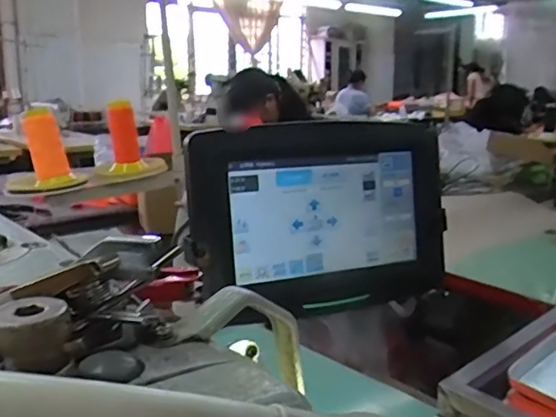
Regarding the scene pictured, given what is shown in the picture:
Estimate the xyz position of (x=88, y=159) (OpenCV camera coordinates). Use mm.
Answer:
(-577, -151, 1765)

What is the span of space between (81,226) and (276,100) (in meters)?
0.84

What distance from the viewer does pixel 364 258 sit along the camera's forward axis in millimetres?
441

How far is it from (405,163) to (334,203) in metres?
0.07

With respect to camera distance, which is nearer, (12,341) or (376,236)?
(12,341)

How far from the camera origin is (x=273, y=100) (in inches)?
80.13

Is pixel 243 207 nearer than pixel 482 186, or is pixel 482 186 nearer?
pixel 243 207

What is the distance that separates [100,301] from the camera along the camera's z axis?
0.502 ft

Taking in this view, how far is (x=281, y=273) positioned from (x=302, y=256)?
2.0cm

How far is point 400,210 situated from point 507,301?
82.5 centimetres

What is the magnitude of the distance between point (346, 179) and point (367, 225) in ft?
0.13

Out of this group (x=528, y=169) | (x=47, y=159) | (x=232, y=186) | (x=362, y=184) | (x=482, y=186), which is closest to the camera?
(x=232, y=186)

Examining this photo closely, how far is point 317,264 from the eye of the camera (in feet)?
1.39

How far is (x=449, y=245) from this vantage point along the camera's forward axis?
2.24 meters

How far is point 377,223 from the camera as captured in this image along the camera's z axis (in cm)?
43.8

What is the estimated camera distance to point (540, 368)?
2.533ft

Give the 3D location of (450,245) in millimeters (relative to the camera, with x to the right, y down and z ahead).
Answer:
(667, 144, 2237)

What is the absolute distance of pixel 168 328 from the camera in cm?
16.1

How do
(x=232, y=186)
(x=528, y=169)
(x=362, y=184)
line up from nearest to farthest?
1. (x=232, y=186)
2. (x=362, y=184)
3. (x=528, y=169)

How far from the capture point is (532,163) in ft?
6.85

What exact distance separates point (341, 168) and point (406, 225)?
67mm

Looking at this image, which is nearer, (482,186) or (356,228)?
(356,228)

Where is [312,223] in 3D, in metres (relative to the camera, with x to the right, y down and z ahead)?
(0.025, 0.011, 0.421)
